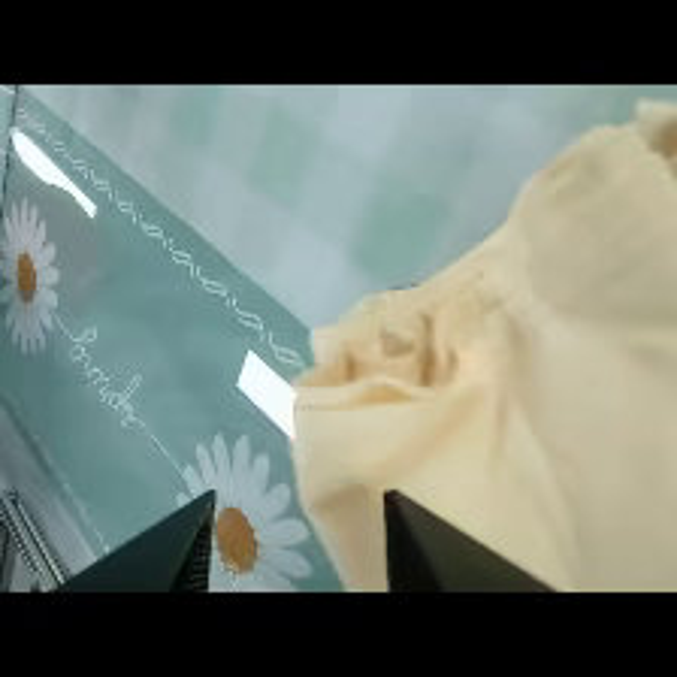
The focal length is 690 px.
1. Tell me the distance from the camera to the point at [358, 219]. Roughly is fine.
About 11 in.
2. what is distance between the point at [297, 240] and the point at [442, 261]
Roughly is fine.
About 3 in.
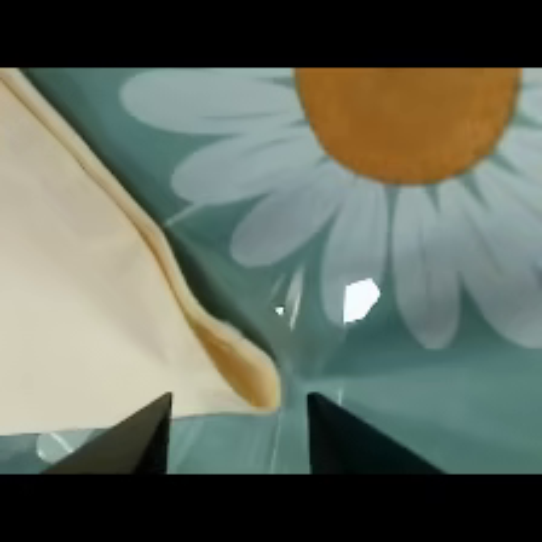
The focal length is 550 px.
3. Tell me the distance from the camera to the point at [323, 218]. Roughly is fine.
About 6 in.
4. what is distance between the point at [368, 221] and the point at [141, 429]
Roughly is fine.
About 3 in.
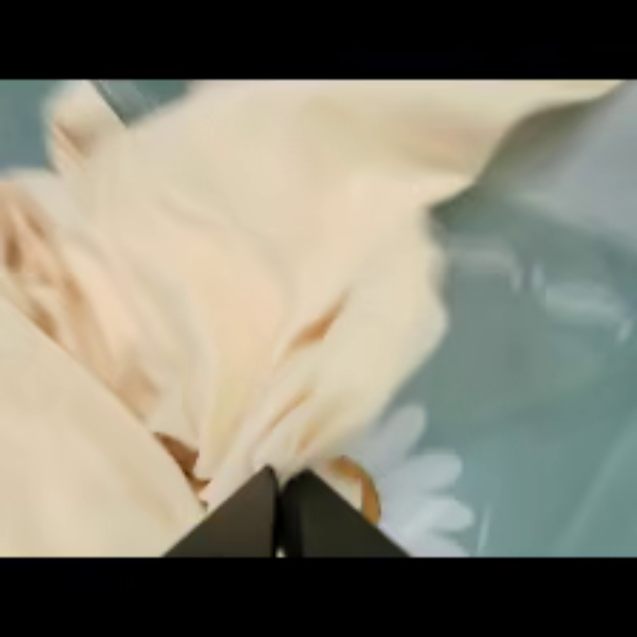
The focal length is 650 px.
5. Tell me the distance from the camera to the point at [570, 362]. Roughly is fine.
About 8 in.
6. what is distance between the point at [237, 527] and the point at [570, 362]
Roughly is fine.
About 5 in.
